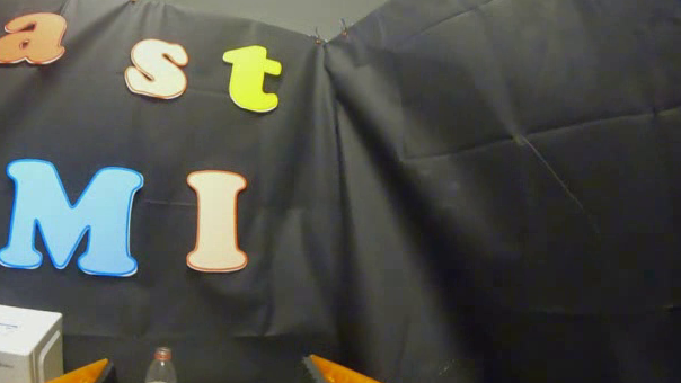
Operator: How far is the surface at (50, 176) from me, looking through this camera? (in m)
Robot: approx. 0.646 meters
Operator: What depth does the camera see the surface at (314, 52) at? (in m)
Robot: approx. 1.253 meters
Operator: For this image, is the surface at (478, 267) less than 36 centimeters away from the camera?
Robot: no
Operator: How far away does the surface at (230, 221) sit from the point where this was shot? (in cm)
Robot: approx. 90.4 centimeters
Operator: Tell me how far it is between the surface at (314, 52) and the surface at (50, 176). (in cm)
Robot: approx. 100.5 centimeters
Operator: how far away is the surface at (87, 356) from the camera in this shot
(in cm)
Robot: approx. 59.9 centimeters
